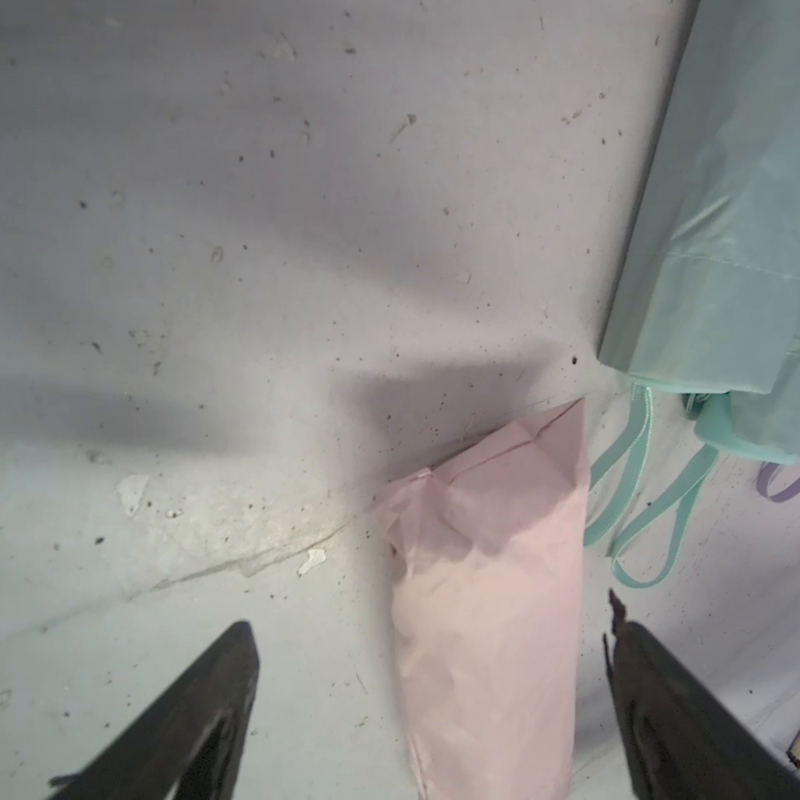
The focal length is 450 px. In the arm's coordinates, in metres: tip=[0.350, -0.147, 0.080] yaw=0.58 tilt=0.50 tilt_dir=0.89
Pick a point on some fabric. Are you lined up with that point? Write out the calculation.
Fabric: at (482, 521)
Where the gripper would land: (400, 575)
Offset right in the image ≈ 0.022 m
Offset up in the image ≈ 0.010 m
Image right, in the arm's axes = (cos(yaw), sin(yaw)) = (cos(0.58), sin(0.58)) = (0.836, 0.548)
Image up, in the arm's axes = (-sin(yaw), cos(yaw)) = (-0.548, 0.836)
Move = offset right · image right + offset up · image up = 0.022 · (0.836, 0.548) + 0.010 · (-0.548, 0.836) = (0.013, 0.020) m
New position = tip + move = (0.350, -0.147) + (0.013, 0.020) = (0.363, -0.127) m
Distance to move = √(0.013² + 0.020²) = 0.024 m
Lined up (within 0.02 m)? 0.024 ≥ 0.02, so no
